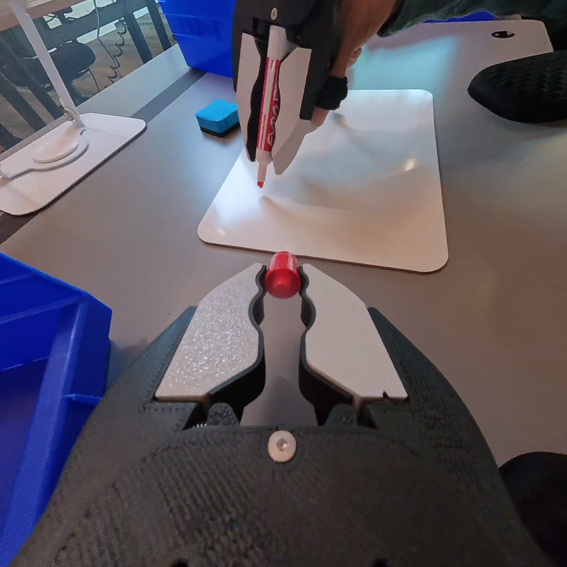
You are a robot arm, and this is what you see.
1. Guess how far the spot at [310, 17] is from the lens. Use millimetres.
The depth is 159 mm.
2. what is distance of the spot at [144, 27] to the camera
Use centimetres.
350.9 cm.
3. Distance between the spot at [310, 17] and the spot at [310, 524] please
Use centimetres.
About 24.8 cm.
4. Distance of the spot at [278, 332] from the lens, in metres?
0.179 m from the camera.
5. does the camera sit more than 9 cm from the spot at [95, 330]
yes
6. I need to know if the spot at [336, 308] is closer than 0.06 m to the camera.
no
